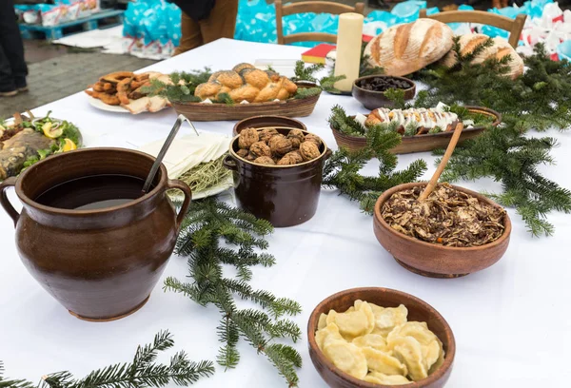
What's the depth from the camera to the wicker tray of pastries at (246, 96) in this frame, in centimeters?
Around 174.5 cm

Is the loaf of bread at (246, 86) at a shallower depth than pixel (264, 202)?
No

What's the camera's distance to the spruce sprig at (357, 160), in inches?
Around 57.6 in

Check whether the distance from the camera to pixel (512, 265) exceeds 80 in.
No

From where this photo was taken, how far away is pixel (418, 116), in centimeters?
Around 159.7 cm

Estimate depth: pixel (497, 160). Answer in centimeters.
Around 149.9 cm

